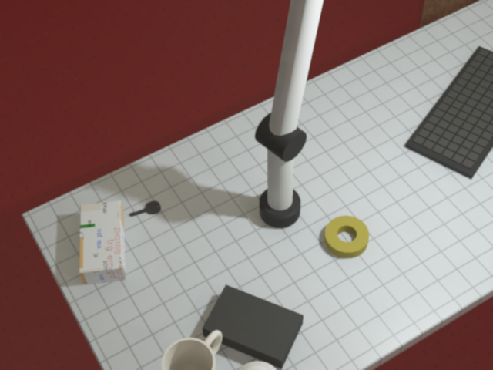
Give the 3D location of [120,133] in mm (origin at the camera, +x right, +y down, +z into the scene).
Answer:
(-396, -161, 2449)

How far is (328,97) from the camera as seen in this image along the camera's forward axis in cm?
147.4

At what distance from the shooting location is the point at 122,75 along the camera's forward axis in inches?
102.50

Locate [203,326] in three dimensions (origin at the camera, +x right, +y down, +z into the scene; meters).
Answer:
(-0.064, 0.211, 1.164)

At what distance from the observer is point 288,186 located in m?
1.23

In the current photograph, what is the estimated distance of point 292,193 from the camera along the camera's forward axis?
49.94 inches

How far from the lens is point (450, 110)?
1.42 meters

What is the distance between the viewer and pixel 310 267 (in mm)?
1253

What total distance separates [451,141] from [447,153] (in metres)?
0.03

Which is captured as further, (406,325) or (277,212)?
(277,212)

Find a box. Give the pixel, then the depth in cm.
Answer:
[102,243], 124.7 cm

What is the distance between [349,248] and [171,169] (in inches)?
13.82

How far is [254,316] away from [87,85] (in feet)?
5.24

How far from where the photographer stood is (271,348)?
1140 millimetres

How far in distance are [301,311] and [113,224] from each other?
1.098 feet

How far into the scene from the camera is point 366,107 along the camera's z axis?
145.6 cm

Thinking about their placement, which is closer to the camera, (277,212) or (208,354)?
(208,354)

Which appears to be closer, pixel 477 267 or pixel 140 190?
pixel 477 267
